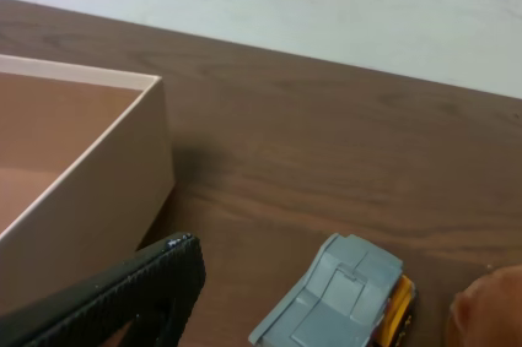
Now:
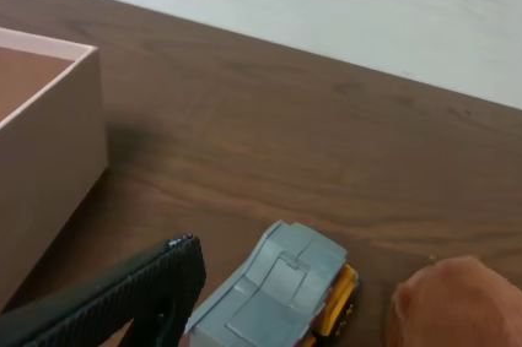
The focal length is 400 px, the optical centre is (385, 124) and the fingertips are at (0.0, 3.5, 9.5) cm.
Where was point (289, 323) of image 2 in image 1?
[350, 334]
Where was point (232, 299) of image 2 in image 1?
[295, 311]
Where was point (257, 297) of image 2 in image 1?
[318, 309]
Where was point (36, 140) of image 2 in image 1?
[114, 165]
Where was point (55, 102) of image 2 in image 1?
[129, 129]
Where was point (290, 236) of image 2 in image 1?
[346, 248]
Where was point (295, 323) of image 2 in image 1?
[356, 334]
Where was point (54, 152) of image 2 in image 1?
[129, 175]
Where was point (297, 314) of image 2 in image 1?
[358, 325]
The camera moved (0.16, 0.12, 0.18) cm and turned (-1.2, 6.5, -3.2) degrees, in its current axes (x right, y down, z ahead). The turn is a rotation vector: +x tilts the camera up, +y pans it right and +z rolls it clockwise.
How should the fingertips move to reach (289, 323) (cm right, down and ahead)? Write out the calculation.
In image 1: (350, 334)
Lens distortion: small
With the camera's turn undone = (350, 334) rotated by (1.2, -6.5, 3.2) degrees = (293, 324)
Shift in x = 293 − 289 = 4 px, too small to triangulate
Depth by eye ≈ 18.4 cm
Right of the camera ≈ -4.5 cm
Down from the camera ≈ 9.3 cm
Offset = (right, down, depth) − fingertips = (-4.5, 9.3, 18.4) − (0.0, 3.5, 9.5) = (-4.5, 5.8, 8.9) cm
Between the fingers? no
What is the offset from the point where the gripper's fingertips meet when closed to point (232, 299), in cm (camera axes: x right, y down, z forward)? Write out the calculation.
In image 1: (295, 311)
Lens distortion: small
With the camera's turn undone = (295, 311) rotated by (1.2, -6.5, 3.2) degrees = (237, 300)
Shift in x = 237 − 232 = 5 px, too small to triangulate
Depth by eye ≈ 18.6 cm
Right of the camera = (x − centre x) × depth / focal length = (232 − 385) × 18.6 / 400 = -7.1 cm
Down from the camera = (y − centre y) × depth / focal length = (299 − 124) × 18.6 / 400 = 8.1 cm
Offset = (right, down, depth) − fingertips = (-7.1, 8.1, 18.6) − (0.0, 3.5, 9.5) = (-7.1, 4.6, 9.1) cm
Between the fingers? no
